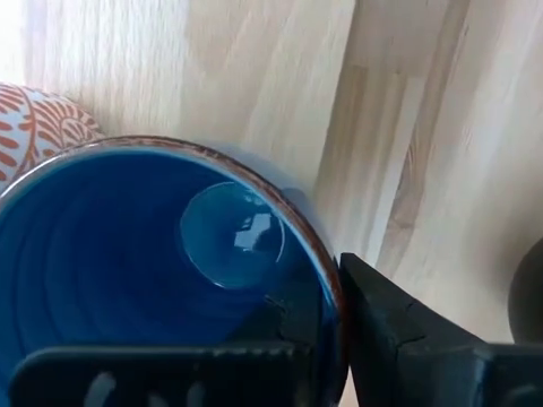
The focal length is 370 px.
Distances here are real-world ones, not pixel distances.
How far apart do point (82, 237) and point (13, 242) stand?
22 mm

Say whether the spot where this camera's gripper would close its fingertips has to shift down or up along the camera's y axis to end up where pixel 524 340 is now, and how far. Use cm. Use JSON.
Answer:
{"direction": "down", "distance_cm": 4.5}

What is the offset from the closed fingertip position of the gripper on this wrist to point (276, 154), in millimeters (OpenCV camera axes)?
(-16, -43, 63)

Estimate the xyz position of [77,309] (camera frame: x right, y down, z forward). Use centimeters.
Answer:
(-6.3, 3.4, 12.3)

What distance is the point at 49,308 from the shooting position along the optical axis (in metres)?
0.115

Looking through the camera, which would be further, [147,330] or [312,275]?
[147,330]

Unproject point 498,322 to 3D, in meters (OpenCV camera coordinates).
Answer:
(0.141, 0.074, 0.215)

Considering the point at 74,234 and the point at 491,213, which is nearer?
the point at 74,234

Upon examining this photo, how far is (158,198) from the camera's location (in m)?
0.142

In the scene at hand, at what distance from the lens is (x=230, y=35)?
0.525 ft

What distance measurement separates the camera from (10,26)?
0.612 ft

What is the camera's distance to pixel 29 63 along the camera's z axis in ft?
0.623

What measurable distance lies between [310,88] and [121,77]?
0.091m

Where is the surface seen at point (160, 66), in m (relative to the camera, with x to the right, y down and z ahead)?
(-0.051, -0.063, 0.173)

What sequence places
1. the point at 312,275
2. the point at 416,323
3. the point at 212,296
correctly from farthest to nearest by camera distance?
the point at 212,296
the point at 312,275
the point at 416,323

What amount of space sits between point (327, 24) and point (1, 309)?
0.482 feet

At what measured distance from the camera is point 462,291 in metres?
0.215

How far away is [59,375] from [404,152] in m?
0.194

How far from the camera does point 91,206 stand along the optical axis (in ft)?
0.393

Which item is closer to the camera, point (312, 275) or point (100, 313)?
point (312, 275)

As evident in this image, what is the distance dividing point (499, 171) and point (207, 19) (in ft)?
0.545

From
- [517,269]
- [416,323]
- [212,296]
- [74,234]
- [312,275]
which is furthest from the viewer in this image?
[517,269]

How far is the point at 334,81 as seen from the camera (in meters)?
0.155

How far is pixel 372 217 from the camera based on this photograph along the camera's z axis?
8.46 inches

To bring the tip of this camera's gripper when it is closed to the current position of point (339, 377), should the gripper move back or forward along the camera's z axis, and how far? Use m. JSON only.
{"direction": "back", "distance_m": 0.029}

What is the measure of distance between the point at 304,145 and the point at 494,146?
0.106 meters

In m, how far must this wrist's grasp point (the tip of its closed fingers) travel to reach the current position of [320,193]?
0.113
